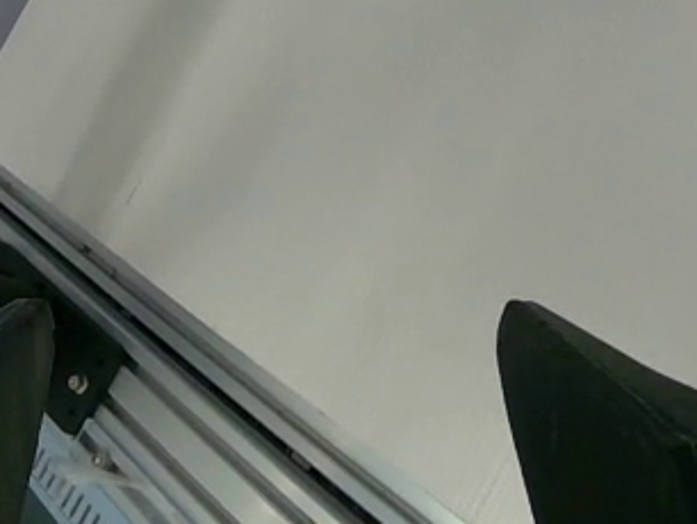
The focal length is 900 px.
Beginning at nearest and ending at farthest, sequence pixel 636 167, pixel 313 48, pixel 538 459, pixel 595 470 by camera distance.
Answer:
pixel 595 470 < pixel 538 459 < pixel 636 167 < pixel 313 48

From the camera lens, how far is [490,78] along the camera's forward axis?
50.7 cm

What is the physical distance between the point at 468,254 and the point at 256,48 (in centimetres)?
23.8

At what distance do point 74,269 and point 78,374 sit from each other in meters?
0.095

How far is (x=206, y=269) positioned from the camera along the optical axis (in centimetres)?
59.0

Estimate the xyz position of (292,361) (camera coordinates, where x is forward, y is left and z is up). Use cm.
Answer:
(53.1, 3.4, -5.8)

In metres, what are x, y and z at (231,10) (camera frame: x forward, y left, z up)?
(0.651, 0.088, 0.188)

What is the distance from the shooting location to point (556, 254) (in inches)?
18.03

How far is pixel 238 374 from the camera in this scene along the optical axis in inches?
21.89

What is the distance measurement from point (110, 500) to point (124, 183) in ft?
0.755

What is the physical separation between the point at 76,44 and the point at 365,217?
0.373 metres

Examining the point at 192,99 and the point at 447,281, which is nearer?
the point at 447,281

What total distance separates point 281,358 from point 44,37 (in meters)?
0.435

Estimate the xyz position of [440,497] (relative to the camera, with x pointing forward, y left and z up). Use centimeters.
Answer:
(45.9, -4.5, -11.7)

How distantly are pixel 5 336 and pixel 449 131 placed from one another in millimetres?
415

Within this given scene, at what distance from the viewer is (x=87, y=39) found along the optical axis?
74.6cm

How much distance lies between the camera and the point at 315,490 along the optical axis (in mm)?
502

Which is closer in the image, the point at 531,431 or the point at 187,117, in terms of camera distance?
the point at 531,431

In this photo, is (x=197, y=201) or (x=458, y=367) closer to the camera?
(x=458, y=367)

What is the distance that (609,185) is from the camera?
1.483 ft

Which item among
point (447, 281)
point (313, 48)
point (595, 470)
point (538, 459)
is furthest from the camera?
point (313, 48)

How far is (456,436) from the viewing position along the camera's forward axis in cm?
46.2

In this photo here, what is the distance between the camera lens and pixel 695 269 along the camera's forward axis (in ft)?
1.373
